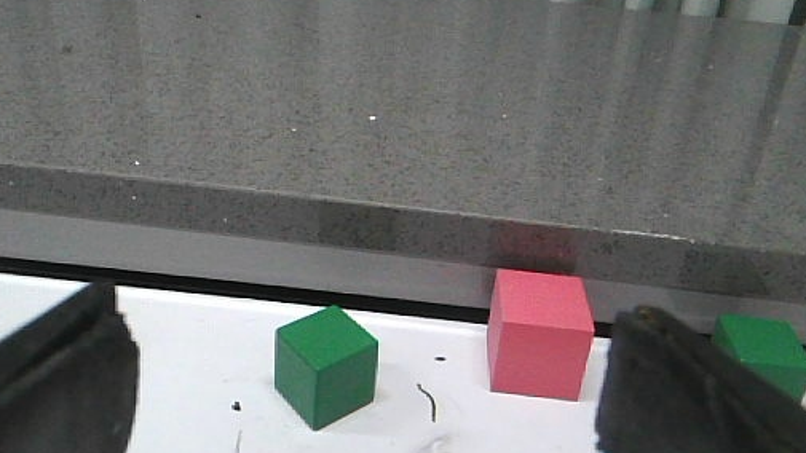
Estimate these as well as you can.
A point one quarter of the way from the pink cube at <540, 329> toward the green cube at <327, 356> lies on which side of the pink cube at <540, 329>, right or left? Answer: Left.
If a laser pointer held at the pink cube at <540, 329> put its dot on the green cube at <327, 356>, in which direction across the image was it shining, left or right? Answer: Left.
